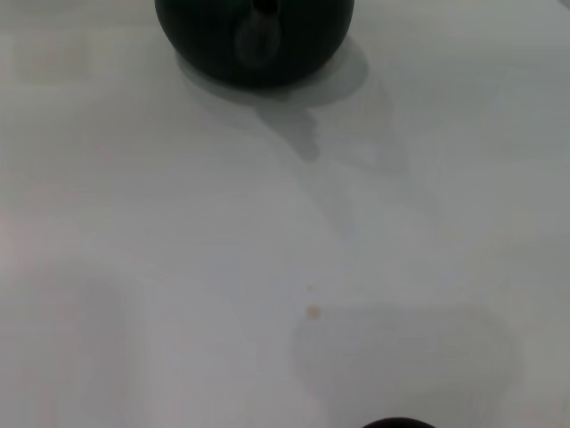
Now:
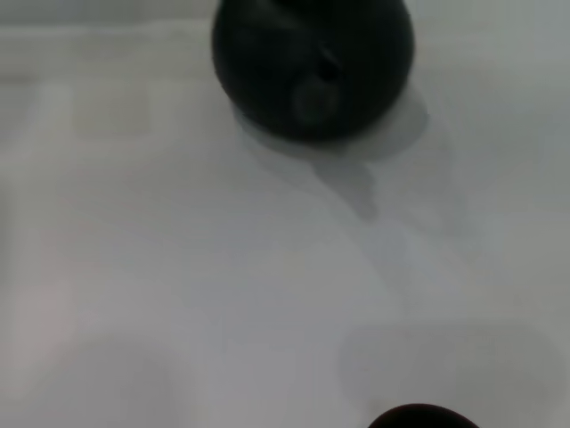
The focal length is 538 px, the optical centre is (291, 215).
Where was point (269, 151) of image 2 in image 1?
[213, 97]
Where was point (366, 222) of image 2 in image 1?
[309, 162]
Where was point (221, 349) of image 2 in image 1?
[169, 277]
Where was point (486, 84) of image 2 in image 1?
[422, 38]
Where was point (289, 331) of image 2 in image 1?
[236, 260]
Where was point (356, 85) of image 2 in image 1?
[297, 28]
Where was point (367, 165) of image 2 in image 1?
[310, 111]
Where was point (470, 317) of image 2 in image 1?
[406, 243]
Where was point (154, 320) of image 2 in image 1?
[101, 254]
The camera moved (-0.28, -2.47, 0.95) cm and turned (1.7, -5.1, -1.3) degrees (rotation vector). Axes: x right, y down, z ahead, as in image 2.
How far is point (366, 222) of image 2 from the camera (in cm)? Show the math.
Match in image 1: (309, 162)
Lens distortion: small
Without the rotation = (309, 162) rotated by (-1.7, 5.1, 1.3) degrees = (358, 179)
Shift in y = 179 − 222 = -43 px
Pixels from centre = 179 − 215 = -36 px
Depth = (focal length × move down − pixels from centre × move ahead) ÷ shift = (538 × (-2.47) − (-36) × 0.95) ÷ (-43) = (-1328.86 − (-34.2)) ÷ (-43) = -1294.66 ÷ (-43) = 30.1 cm
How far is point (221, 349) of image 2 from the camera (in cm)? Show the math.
Match in image 1: (169, 277)
Lens distortion: small
Without the rotation = (169, 277) rotated by (-1.7, 5.1, 1.3) degrees = (217, 290)
Shift in y = 290 − 349 = -59 px
Pixels from centre = 290 − 215 = 75 px
Depth = (focal length × move down − pixels from centre × move ahead) ÷ shift = (538 × (-2.47) − 75 × 0.95) ÷ (-59) = (-1328.86 − 71.25) ÷ (-59) = -1400.11 ÷ (-59) = 23.7 cm
